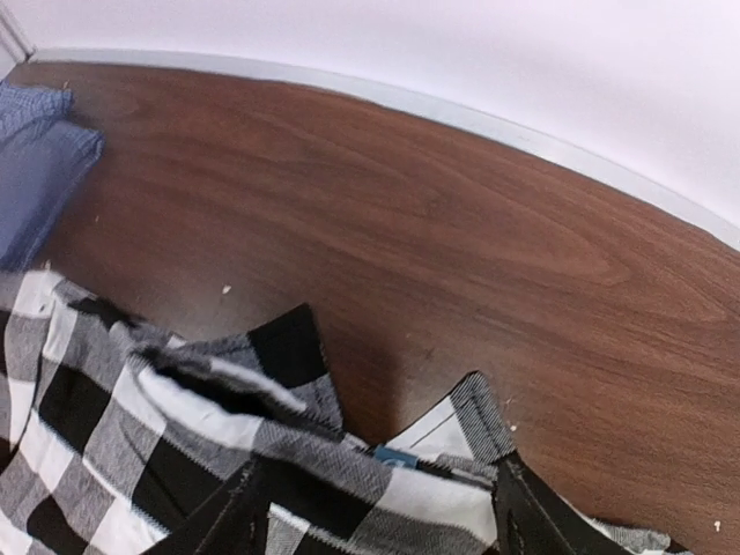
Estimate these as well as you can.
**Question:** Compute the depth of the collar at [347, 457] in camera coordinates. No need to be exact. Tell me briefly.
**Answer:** Seen from the camera, the collar at [347, 457] lies at a depth of 14 cm.

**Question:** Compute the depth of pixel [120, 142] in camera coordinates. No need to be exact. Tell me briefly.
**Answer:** Seen from the camera, pixel [120, 142] lies at a depth of 22 cm.

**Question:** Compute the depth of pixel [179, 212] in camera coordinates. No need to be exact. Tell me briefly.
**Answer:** Seen from the camera, pixel [179, 212] lies at a depth of 20 cm.

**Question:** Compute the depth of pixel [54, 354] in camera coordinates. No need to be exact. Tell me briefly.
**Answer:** Seen from the camera, pixel [54, 354] lies at a depth of 15 cm.

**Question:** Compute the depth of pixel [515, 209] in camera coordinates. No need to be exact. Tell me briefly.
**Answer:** Seen from the camera, pixel [515, 209] lies at a depth of 19 cm.

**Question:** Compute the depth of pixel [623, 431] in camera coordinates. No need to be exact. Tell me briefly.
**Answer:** Seen from the camera, pixel [623, 431] lies at a depth of 14 cm.

